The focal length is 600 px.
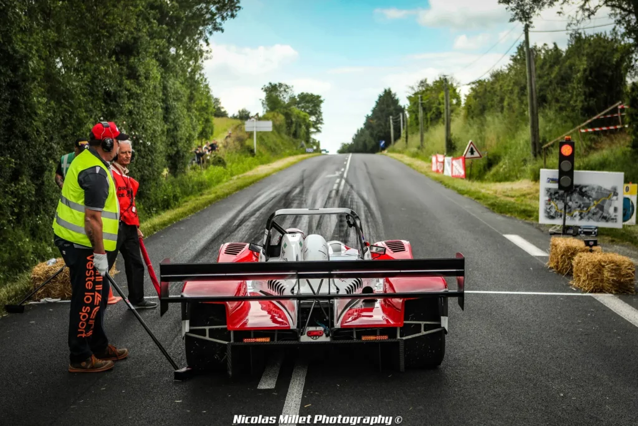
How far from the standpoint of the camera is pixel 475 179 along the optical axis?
97.1ft

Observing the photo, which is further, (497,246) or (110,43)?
(110,43)

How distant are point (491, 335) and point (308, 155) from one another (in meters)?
49.6

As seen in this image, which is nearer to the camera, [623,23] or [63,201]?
[63,201]

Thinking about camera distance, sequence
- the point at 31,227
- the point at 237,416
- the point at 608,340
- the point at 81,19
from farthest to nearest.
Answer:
the point at 81,19 → the point at 31,227 → the point at 608,340 → the point at 237,416

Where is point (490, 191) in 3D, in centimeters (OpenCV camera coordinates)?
(636, -79, 2223)

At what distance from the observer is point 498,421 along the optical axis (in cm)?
425

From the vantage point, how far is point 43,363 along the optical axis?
18.2 feet

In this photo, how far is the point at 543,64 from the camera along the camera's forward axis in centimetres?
3356

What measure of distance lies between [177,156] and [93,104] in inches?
272

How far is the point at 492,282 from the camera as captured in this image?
8.83 metres

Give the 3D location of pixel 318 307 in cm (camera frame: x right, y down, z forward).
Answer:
(-1, 82, 521)

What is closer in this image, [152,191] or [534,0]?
[152,191]

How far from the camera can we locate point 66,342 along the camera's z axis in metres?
6.19

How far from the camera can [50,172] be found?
36.6 feet

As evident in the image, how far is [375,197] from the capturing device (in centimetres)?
1973

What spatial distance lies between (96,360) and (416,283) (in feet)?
9.54

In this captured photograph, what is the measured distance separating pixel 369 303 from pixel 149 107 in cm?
1317

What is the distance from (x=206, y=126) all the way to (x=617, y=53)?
27.9m

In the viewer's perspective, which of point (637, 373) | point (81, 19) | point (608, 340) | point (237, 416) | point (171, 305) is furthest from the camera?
point (81, 19)

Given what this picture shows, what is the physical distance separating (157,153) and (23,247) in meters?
7.93

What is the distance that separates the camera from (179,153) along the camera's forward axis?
20.4 m

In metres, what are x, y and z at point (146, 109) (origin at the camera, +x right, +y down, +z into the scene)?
(-4.76, -2.86, 16.53)
